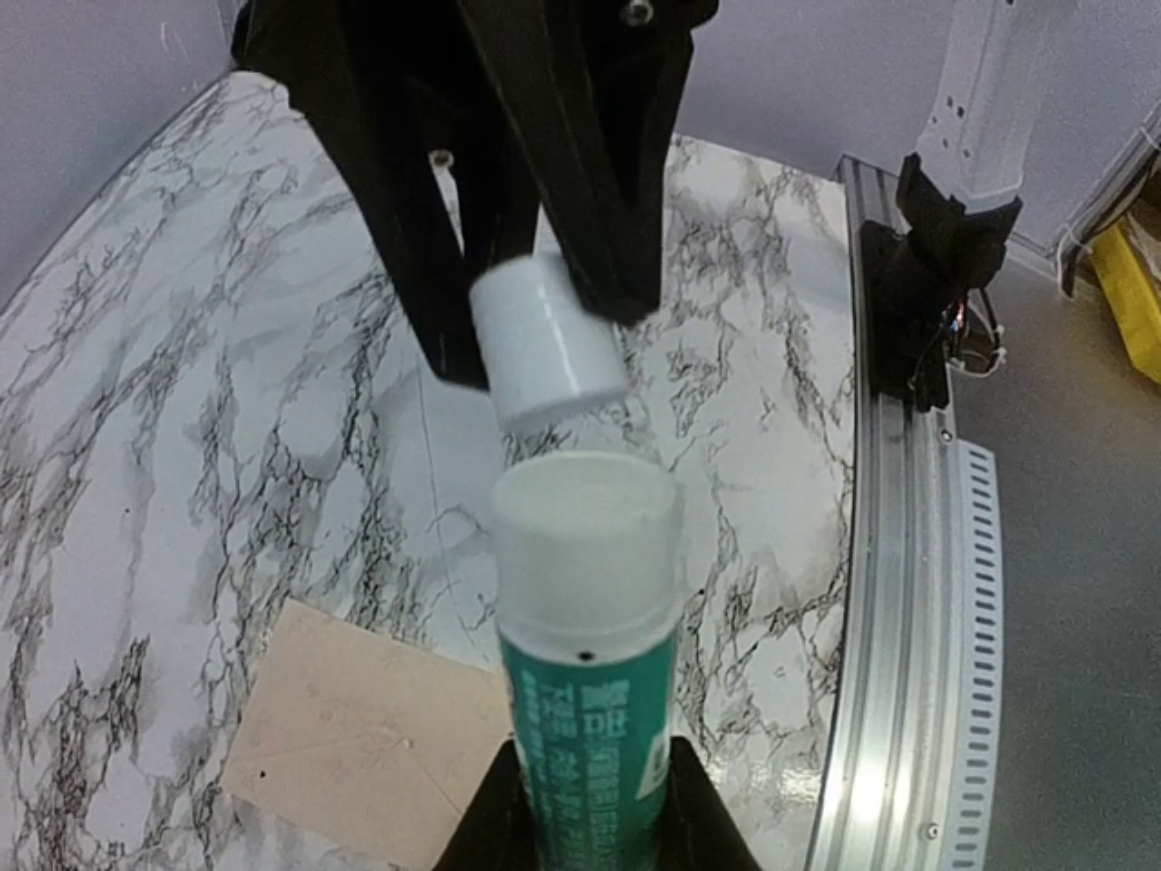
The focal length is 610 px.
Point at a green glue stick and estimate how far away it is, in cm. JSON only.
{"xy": [586, 521], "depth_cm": 5.0}
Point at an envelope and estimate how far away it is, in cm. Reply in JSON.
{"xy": [369, 739], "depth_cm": 26.8}
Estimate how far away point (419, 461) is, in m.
0.34
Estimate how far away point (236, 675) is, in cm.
27.3
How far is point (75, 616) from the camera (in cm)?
26.8
